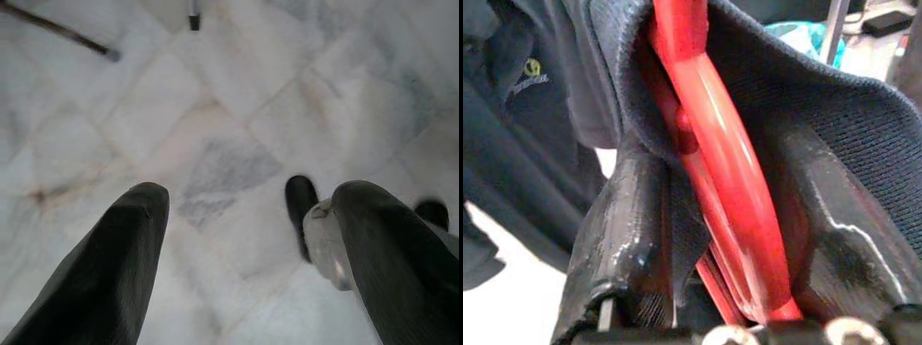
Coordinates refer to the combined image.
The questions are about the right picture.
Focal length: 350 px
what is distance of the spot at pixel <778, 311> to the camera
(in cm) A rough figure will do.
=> 7 centimetres
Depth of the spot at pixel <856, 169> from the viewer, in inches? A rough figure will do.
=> 4 inches
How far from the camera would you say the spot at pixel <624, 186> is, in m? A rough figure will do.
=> 0.06 metres
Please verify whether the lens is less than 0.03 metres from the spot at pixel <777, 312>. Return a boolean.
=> false
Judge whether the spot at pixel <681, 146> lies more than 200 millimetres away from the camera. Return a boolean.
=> false
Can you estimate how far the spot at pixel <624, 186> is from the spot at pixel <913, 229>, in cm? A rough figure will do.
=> 8 centimetres
